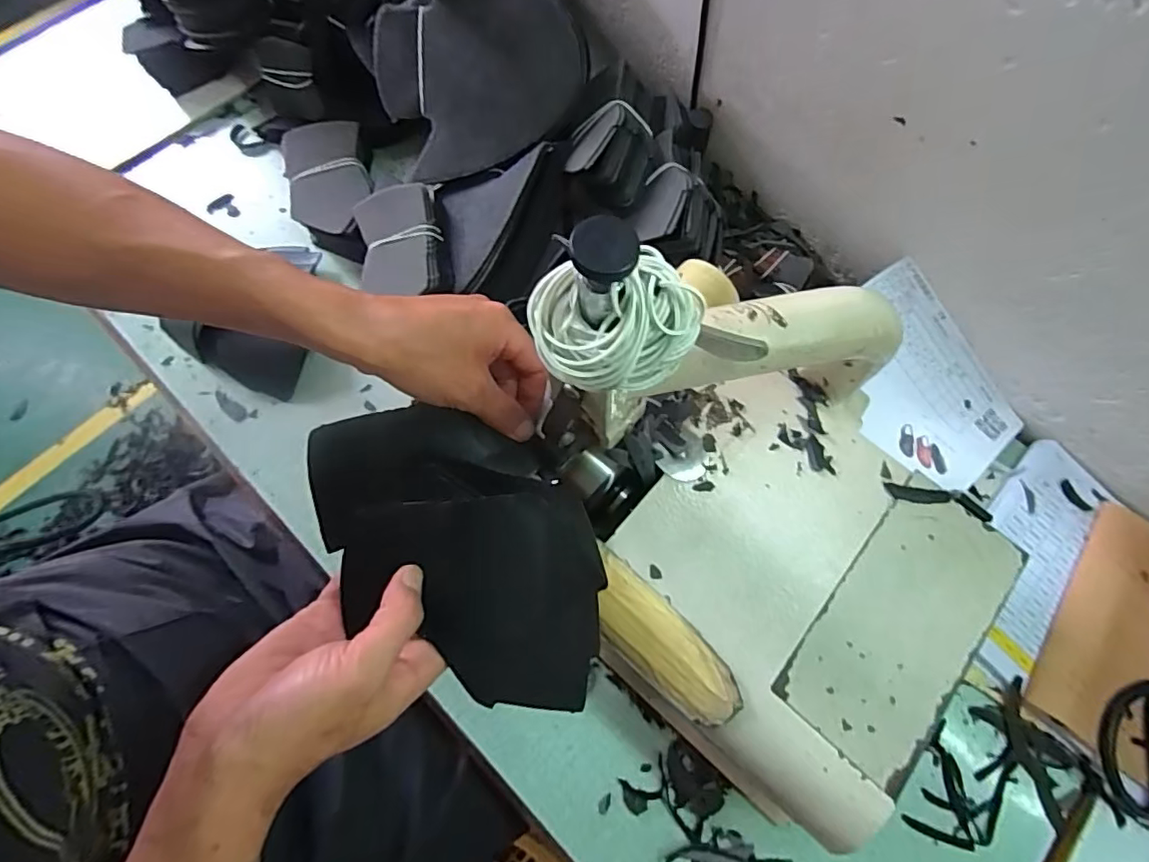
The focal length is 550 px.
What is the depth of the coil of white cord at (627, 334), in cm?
22.2
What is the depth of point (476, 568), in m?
0.317
